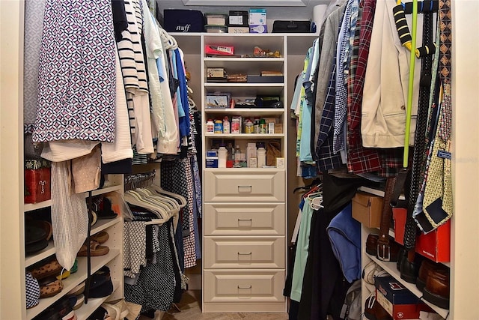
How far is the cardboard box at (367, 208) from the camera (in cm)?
138.8
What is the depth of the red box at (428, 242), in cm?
97.0
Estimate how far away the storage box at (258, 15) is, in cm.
248.8
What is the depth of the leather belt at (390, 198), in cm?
128.5
